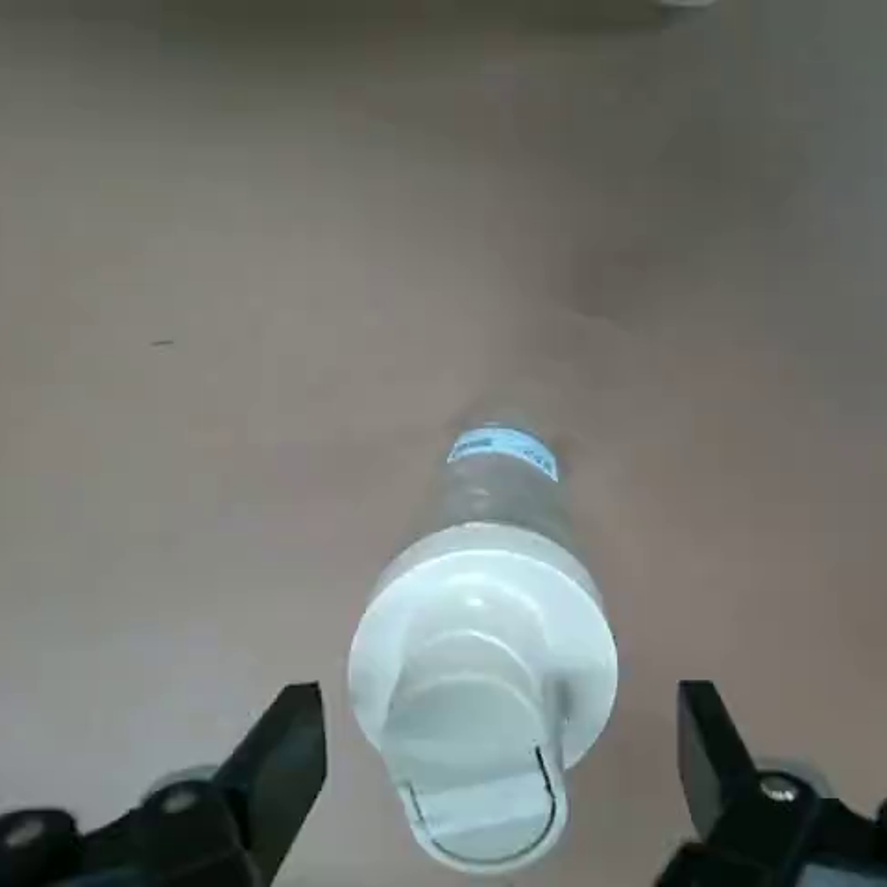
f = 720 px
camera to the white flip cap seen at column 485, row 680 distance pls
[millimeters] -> It's roughly 119 millimeters from the lens.
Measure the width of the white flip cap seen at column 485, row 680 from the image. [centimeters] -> Somewhere near 5.7 centimeters.
